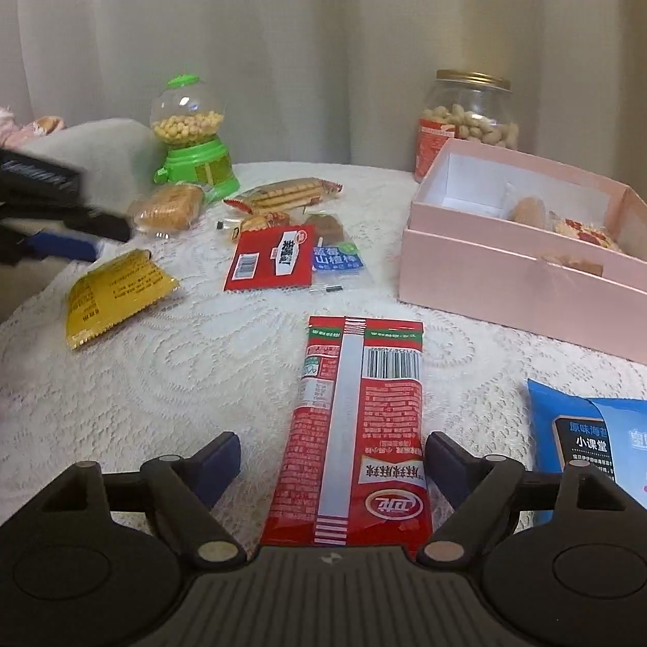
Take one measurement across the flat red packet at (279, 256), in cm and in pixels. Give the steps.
True size ~ 6.1 cm
Edges: (232, 259), (313, 255)
Size in the image = sqrt((313 - 232)**2 + (259 - 255)**2) = 81 px
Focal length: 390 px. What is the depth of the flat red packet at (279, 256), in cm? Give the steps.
Depth = focal length * true size / size in the image = 390 * 6.1 / 81 = 29.4 cm
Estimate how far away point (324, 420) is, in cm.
16.5
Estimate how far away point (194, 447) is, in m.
0.168
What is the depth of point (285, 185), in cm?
35.0
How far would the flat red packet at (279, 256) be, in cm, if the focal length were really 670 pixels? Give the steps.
Depth = focal length * true size / size in the image = 670 * 6.1 / 81 = 50.5 cm
